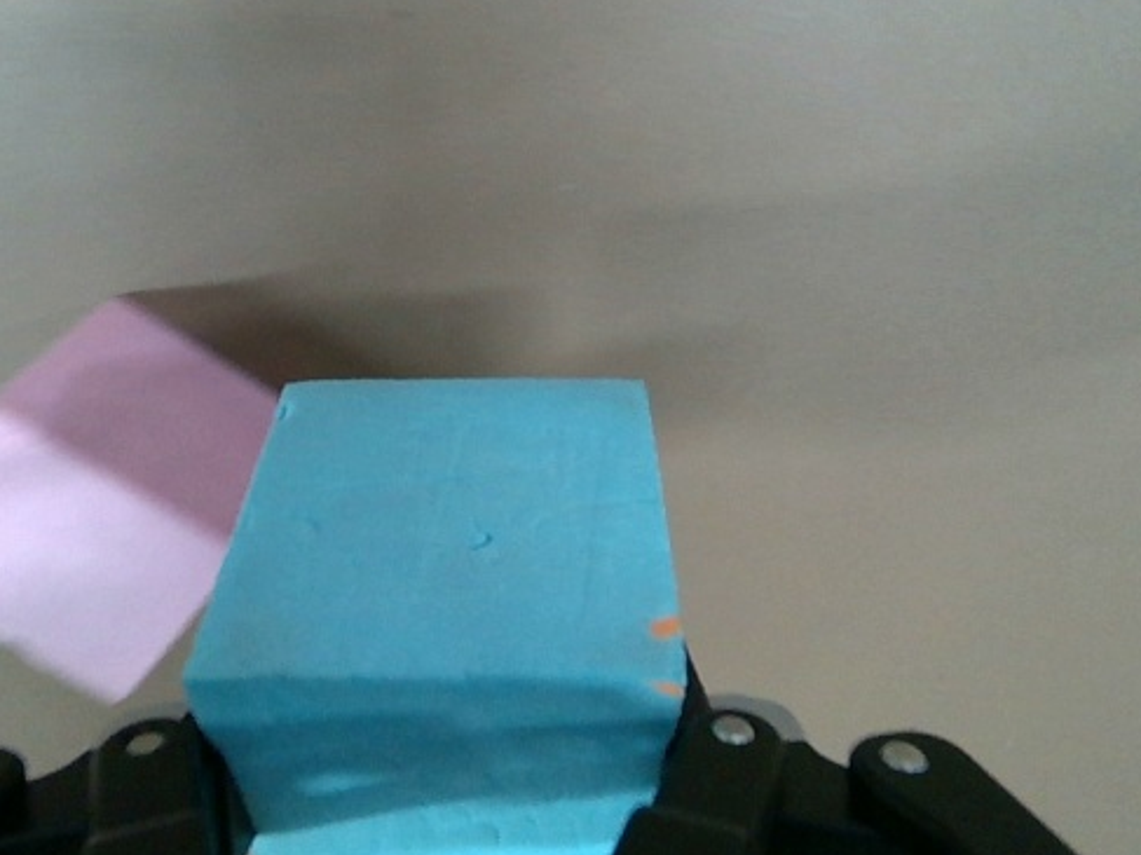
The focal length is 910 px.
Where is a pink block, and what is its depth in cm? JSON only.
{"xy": [85, 490], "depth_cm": 19.3}
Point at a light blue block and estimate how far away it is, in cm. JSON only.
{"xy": [441, 621], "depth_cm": 11.7}
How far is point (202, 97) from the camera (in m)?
0.212
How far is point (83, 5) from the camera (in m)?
0.204
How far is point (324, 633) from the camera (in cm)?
11.5
